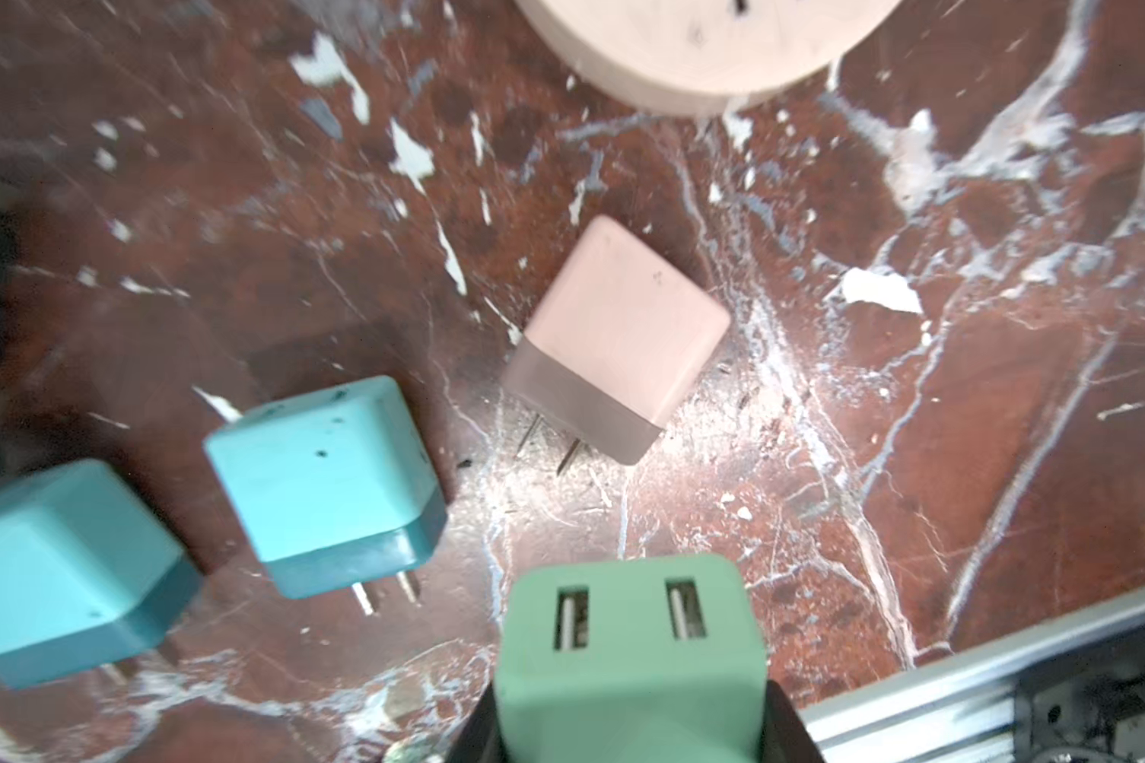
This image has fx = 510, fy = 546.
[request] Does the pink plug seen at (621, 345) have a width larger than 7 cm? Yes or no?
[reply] no
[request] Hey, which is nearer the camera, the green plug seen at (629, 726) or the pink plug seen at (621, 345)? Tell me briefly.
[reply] the green plug
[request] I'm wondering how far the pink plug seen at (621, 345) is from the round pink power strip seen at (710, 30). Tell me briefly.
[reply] About 6.2 cm apart.
